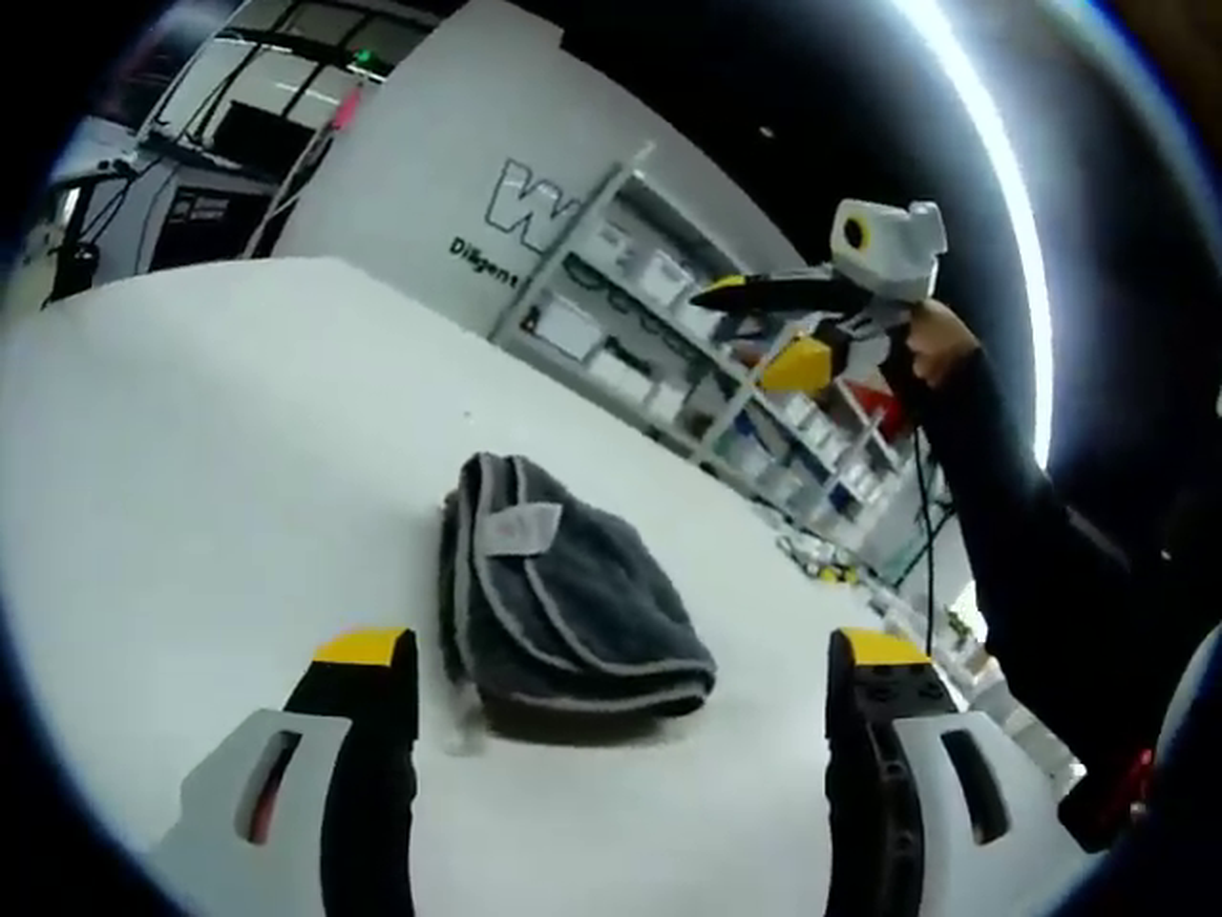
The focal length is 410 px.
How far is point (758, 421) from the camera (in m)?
3.666
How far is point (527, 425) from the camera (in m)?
0.638
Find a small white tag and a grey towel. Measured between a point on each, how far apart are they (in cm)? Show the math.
Small white tag: at (520, 530), depth ≈ 22.5 cm
Grey towel: at (575, 625), depth ≈ 20.2 cm
Offset in the image plane ≈ 5.8 cm
Depth offset = 22.5 − 20.2 = 2.3 cm
Straight-line distance = √(offset in the image plane² + depth offset²) = √(5.8² + 2.3²) = 6.2 cm
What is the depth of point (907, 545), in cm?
173.7
